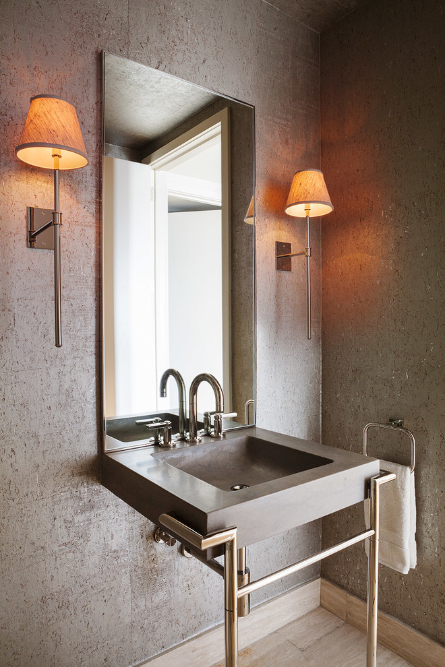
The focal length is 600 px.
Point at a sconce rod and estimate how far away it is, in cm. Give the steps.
Position in the image: (56, 255)
Endpoints: (55, 155), (58, 347)
Apparent size = √((58 − 55)² + (347 − 155)²) = 192 px
Actual size ≈ 47.5 cm
Depth = focal length × actual size ÷ apparent size = 600 × 47.5 ÷ 192 = 148.4 cm
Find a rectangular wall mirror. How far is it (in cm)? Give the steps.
Position in the image: (175, 247)
Endpoints: (172, 77), (175, 430)
Apparent size = √((175 − 172)² + (430 − 77)²) = 353 px
Actual size ≈ 104.9 cm
Depth = focal length × actual size ÷ apparent size = 600 × 104.9 ÷ 353 = 178.3 cm
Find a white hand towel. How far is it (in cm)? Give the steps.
Position in the image: (397, 519)
Endpoints: (396, 463), (398, 571)
Apparent size = √((398 − 396)² + (571 − 463)²) = 108 px
Actual size ≈ 32.8 cm
Depth = focal length × actual size ÷ apparent size = 600 × 32.8 ÷ 108 = 182.2 cm
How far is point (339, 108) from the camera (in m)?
2.07
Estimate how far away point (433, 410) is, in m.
1.81
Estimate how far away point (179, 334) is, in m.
1.79
